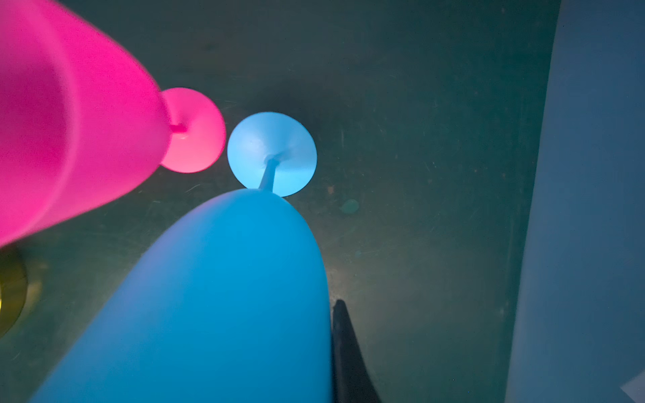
For this image, determine the depth of the surface at (x=342, y=202). Give it in mm. Answer: 250 mm
Now find how far the surface at (x=475, y=141) is from the surface at (x=575, y=311). Give it in mm. Answer: 243 mm
Compute the depth of the surface at (x=475, y=141) in camera coordinates. Give it in mm. Answer: 261 mm
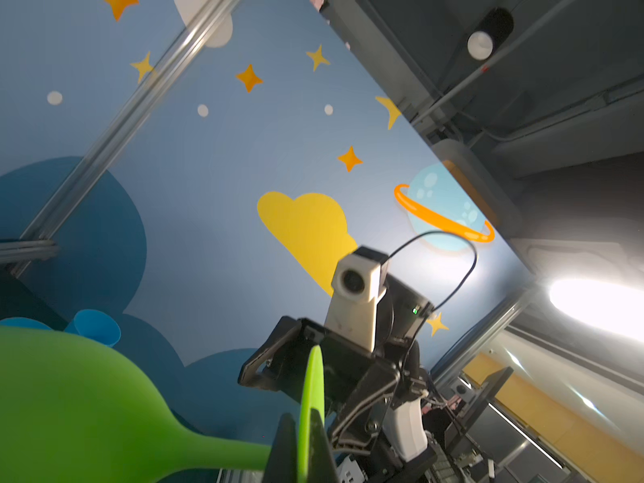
For this image, determine the depth of the surface at (x=52, y=239). Give it in mm. Answer: 621 mm
Now find how far the surface at (x=105, y=320) is from the surface at (x=52, y=239). Give it in mm. Answer: 326 mm
Compute the depth of the surface at (x=253, y=448) in camera coordinates. Give it in mm. Answer: 97 mm
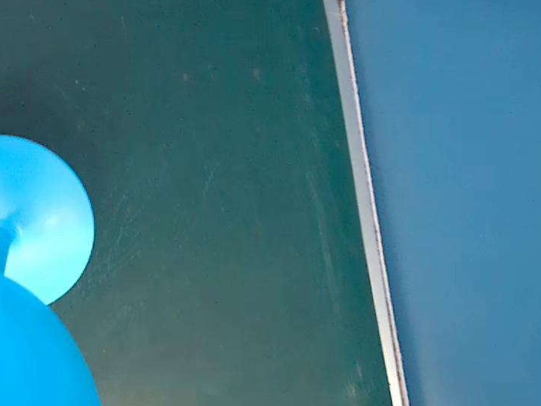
For this image, determine the depth of the surface at (x=312, y=46). Give it in mm. Answer: 294 mm
Now find how far the surface at (x=2, y=41) is from the surface at (x=219, y=35). Give it in mm. Answer: 108 mm
Compute the depth of the surface at (x=193, y=244) in camera coordinates. Give it in mm. Answer: 260 mm
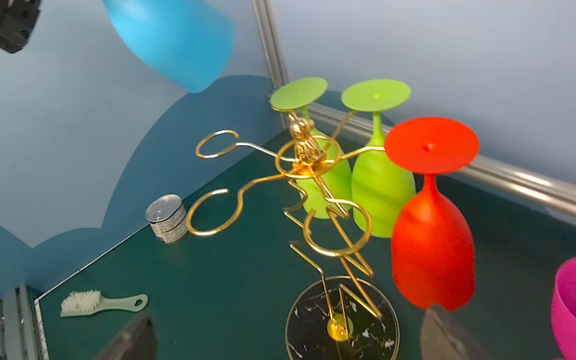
For this image, determine the depth of the surface at (x=330, y=302). Give it in mm. Answer: 550 mm
Now find how far the surface at (x=168, y=332) is from the surface at (x=103, y=47). Give it in mm. Answer: 523 mm
Compute the depth of the surface at (x=509, y=21) in camera coordinates. Give it in mm. Answer: 486 mm
